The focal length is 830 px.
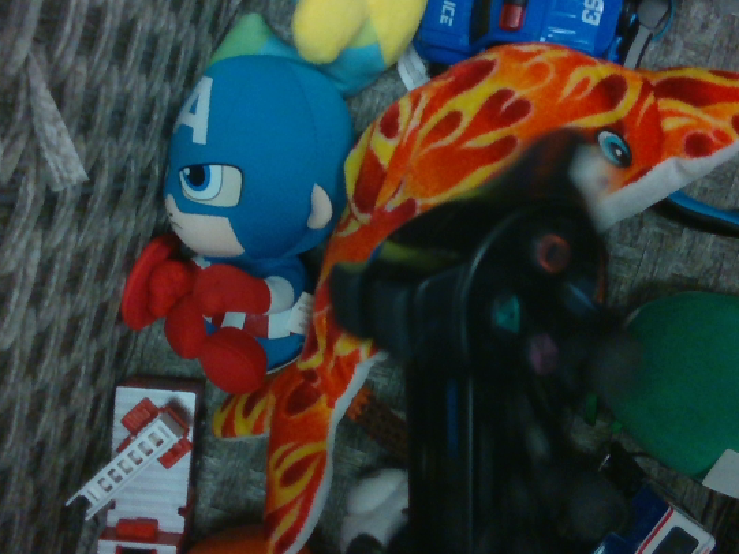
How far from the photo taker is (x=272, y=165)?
0.39 metres

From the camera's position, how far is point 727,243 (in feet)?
1.43

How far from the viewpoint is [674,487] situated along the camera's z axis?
461 millimetres

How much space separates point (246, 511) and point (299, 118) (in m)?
0.25

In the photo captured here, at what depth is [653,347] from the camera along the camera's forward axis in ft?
1.32

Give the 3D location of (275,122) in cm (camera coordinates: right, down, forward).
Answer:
(-4.4, -7.2, 38.4)

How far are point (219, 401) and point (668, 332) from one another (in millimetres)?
249

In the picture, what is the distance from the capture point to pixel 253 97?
0.38 metres

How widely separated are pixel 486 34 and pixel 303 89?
9.0 cm

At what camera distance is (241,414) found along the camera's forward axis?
1.467 feet

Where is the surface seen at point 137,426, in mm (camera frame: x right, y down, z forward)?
(-127, 82, 458)

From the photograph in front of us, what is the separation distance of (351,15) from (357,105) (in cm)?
7.5

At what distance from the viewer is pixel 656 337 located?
0.40 metres

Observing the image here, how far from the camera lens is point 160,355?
47.8 centimetres

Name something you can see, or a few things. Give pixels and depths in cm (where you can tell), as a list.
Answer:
- orange-and-yellow flame-patterned plush fish [466,141]
- gamepad [493,343]
- blue masked hero doll [241,223]
- green plush [705,380]
- yellow-and-pale-blue soft toy [350,3]: 36.4 cm
- red-and-white fire truck [137,472]
